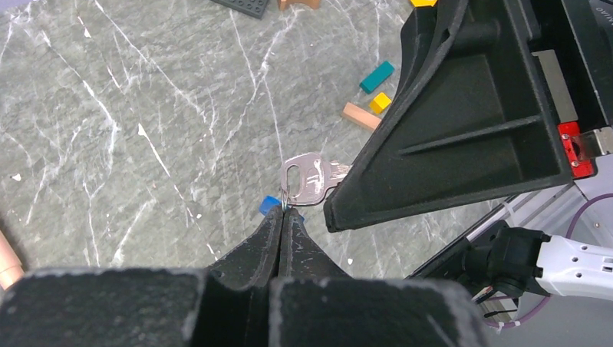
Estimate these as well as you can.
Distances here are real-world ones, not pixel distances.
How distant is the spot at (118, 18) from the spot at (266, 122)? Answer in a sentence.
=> The distance separating the spot at (266, 122) and the spot at (118, 18) is roughly 31.0 cm.
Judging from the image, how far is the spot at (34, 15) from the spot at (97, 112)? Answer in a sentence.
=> Measured point to point, the spot at (34, 15) and the spot at (97, 112) are 20.0 cm apart.
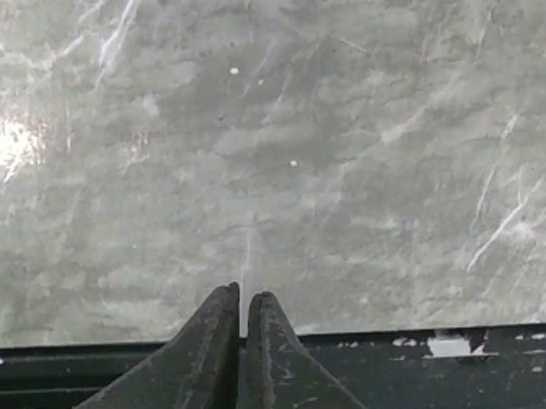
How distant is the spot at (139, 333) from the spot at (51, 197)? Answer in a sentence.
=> The distance separating the spot at (51, 197) and the spot at (139, 333) is roughly 7.1 cm.
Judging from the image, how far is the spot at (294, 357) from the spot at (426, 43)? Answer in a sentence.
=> Measured point to point, the spot at (294, 357) and the spot at (426, 43) are 20.5 cm apart.
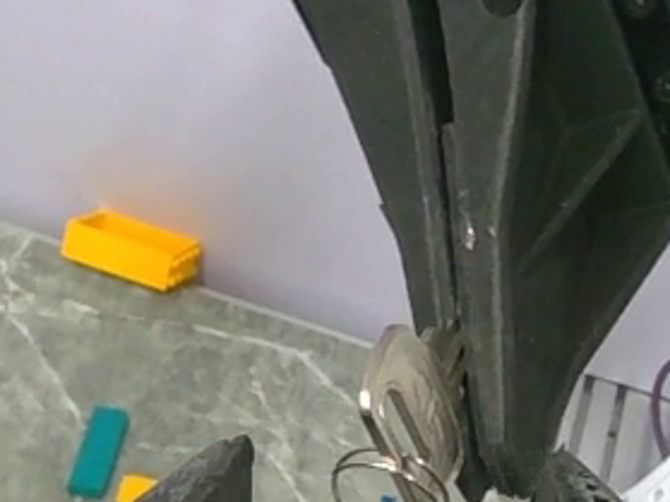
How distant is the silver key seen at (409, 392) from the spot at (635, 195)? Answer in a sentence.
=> The distance separating the spot at (635, 195) and the silver key seen at (409, 392) is roughly 8.0 cm.
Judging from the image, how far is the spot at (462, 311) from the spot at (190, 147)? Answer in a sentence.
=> Measured point to point, the spot at (462, 311) and the spot at (190, 147) are 73.5 cm apart.
